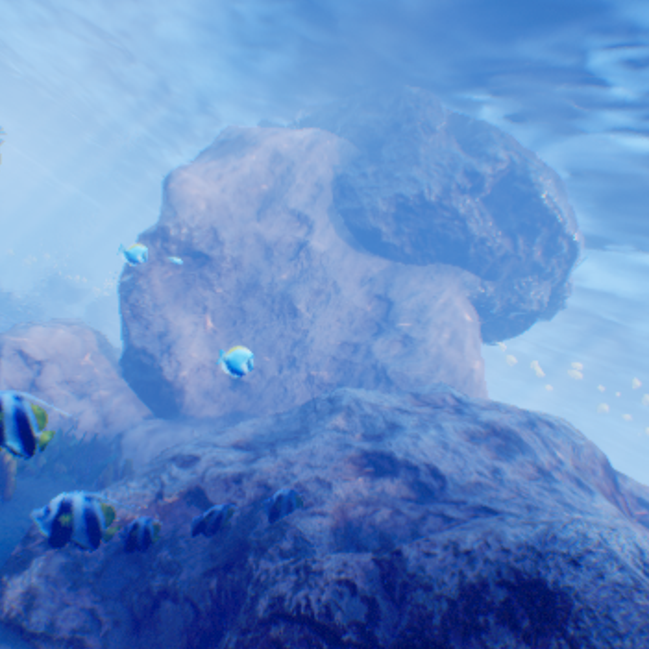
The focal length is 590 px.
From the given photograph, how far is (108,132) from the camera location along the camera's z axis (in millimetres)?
33910

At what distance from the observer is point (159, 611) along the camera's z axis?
19.5 feet

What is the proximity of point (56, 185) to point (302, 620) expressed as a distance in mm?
67996

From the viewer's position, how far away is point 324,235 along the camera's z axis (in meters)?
14.5

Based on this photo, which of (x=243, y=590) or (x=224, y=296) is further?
(x=224, y=296)

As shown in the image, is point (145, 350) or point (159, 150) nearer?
point (145, 350)

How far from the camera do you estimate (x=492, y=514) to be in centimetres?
619

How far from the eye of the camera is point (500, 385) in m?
52.4

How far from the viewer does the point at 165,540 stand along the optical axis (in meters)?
6.73

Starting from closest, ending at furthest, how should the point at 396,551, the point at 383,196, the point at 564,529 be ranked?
the point at 564,529 < the point at 396,551 < the point at 383,196

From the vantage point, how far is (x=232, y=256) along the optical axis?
13.4m

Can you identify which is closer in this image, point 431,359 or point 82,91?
point 431,359

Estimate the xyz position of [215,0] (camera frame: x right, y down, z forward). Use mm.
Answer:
(-3029, -8940, 16268)

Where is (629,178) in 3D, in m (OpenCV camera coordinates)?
(7.77, -3.73, 15.27)

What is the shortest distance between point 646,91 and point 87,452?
43.0ft

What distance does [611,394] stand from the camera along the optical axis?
37176mm

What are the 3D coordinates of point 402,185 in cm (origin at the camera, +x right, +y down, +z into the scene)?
(189, -340, 1455)

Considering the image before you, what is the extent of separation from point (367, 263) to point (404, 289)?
113 centimetres

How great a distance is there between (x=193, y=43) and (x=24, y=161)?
47.3 meters

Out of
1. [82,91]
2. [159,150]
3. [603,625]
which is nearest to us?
[603,625]

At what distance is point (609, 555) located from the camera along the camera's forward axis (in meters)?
4.21

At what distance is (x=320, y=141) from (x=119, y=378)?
8.21 m

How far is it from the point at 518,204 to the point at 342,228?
4438 millimetres
